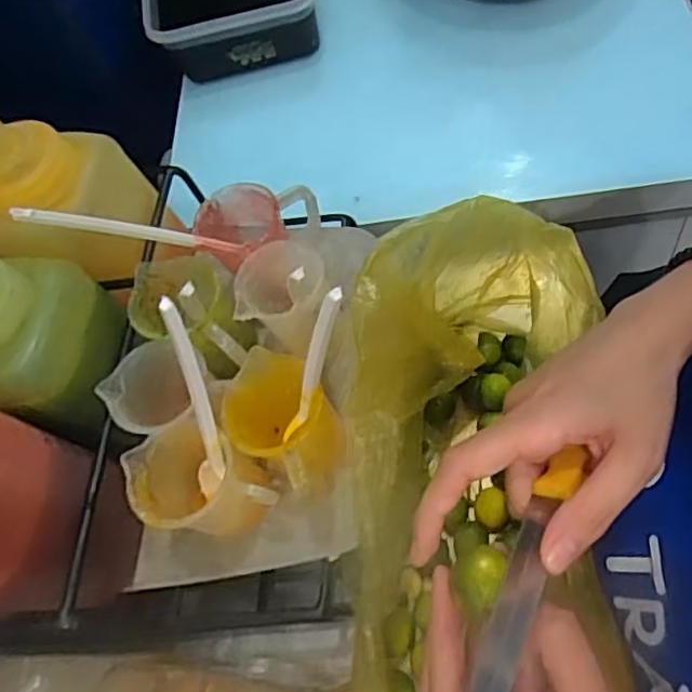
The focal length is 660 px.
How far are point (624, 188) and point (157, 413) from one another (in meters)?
0.404

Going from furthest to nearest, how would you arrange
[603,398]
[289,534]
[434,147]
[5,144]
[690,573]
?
[434,147] > [289,534] > [5,144] > [690,573] > [603,398]

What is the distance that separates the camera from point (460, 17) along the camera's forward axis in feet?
2.113

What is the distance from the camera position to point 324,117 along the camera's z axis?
625 millimetres

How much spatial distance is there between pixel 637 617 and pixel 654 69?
1.618 feet

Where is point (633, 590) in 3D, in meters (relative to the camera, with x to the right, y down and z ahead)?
(0.144, 0.119, 0.335)

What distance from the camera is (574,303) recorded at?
1.463 feet

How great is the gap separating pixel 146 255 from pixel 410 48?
0.371 metres

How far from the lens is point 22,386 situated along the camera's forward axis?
38.1cm

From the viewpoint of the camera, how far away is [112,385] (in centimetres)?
41.1

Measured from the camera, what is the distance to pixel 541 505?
0.959 ft

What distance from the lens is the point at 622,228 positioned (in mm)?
589

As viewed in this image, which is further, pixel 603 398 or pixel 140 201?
pixel 140 201

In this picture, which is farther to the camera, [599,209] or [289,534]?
[599,209]

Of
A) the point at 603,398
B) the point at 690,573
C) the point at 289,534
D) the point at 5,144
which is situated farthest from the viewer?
the point at 289,534

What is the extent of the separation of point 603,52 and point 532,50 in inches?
2.86

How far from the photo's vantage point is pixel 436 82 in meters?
0.623

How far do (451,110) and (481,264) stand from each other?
20.1 centimetres

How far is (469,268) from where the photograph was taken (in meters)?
0.502

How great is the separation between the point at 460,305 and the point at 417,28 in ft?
1.105

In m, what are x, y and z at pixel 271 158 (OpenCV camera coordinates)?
(-0.065, -0.173, 0.607)

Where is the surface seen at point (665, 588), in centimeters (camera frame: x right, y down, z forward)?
(15.3, 11.4, 31.9)
